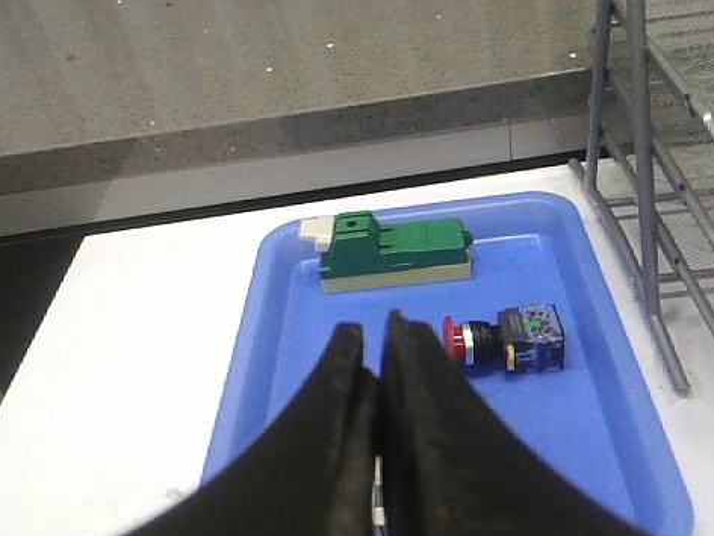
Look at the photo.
The picture puts the spot at pixel <133, 249> at a depth of 70.4 centimeters.
Comparing the spot at pixel <654, 341> with the spot at pixel <489, 85>, the object at greater depth is the spot at pixel <489, 85>.
For the spot at pixel <156, 311> versus the spot at pixel <236, 529>, the deeper object is the spot at pixel <156, 311>.
Comparing how far the spot at pixel <583, 451> and the spot at pixel <409, 177> are from the camera, the nearer is the spot at pixel <583, 451>.
The spot at pixel <489, 85> and the spot at pixel <583, 451> are 33.4 centimeters apart.
